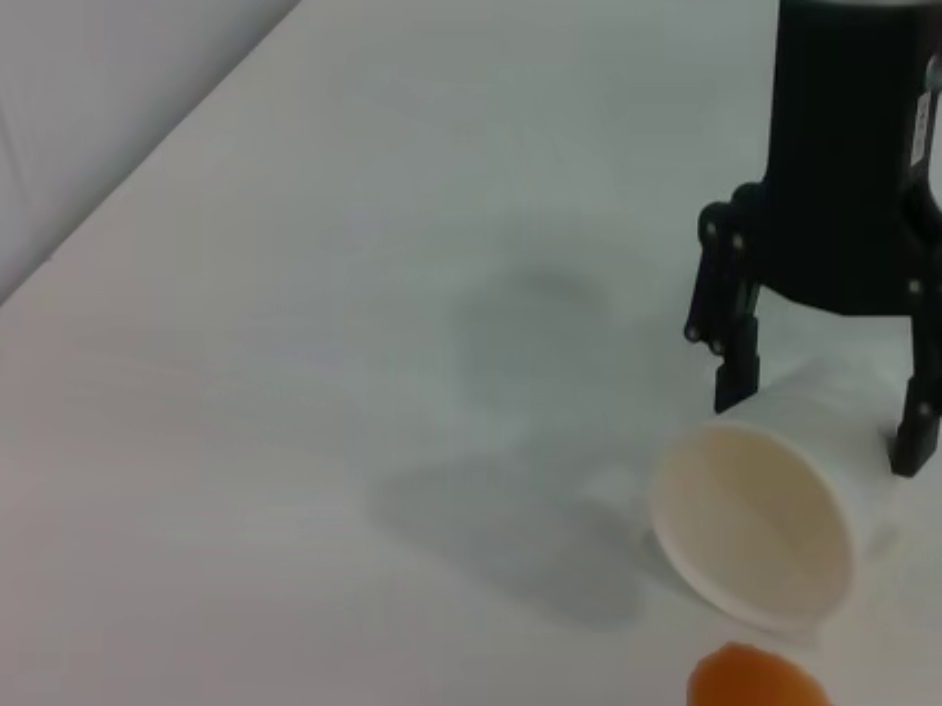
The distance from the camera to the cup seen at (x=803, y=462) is 40 centimeters.
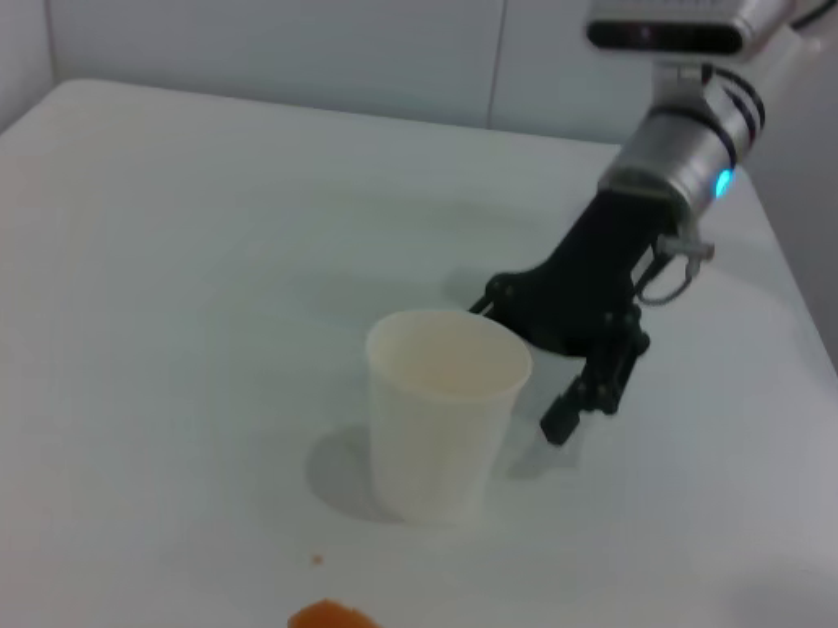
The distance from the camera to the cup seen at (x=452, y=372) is 45 centimeters.
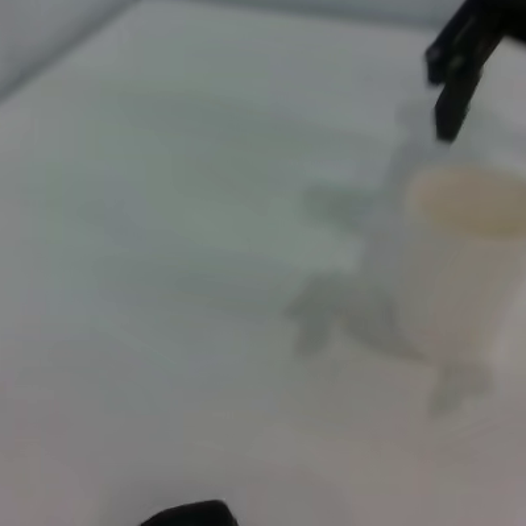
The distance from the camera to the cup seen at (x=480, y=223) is 40 centimeters.
